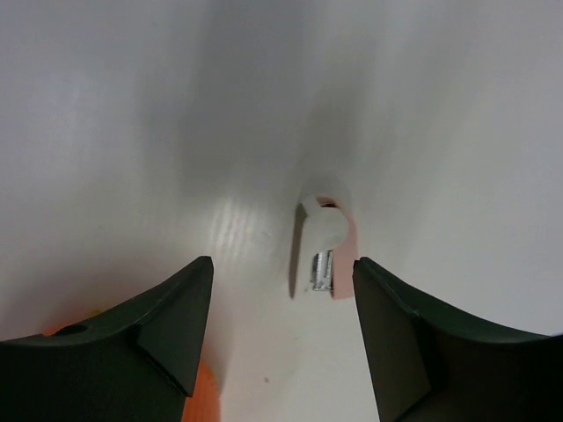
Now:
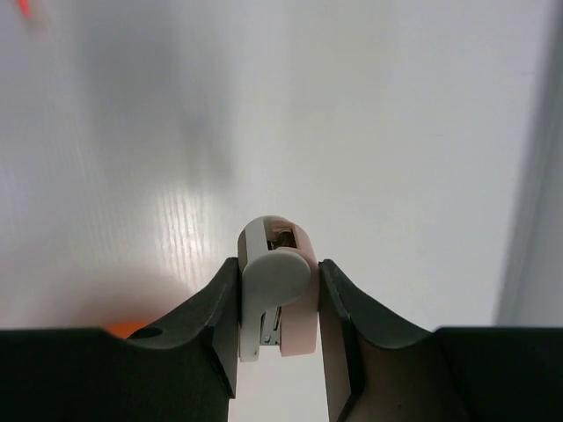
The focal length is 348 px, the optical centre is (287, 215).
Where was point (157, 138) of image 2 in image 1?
[262, 101]
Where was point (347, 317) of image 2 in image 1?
on the gripper
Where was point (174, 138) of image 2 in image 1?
[284, 109]
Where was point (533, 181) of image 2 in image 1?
out of view
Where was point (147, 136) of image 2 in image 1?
[249, 94]
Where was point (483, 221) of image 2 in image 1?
out of view
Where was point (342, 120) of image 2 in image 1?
[514, 159]
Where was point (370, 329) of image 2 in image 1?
on the gripper
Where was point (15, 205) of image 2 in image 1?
[52, 131]
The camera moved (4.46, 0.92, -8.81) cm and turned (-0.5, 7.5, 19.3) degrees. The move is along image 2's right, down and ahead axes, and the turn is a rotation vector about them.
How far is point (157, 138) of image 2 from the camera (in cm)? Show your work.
Match in image 1: (262, 101)
Lens distortion: small
With the camera's turn undone = (262, 101) rotated by (0.5, -7.5, -19.3) degrees = (178, 118)
Disparity in x = 178 − 157 = 21 px
Pixels from centre = 178 − 287 = -109 px
Depth = (focal length × move right − pixels from centre × move ahead) / disparity = (348 × 4.46 − (-109) × (-8.81)) / 21 = (1552.08 − 960.29) / 21 = 591.79 / 21 = 28.2 cm
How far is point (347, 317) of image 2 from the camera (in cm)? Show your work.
Match in image 1: it moves with the camera, so can't triangulate
Depth by eye ≈ 8.4 cm
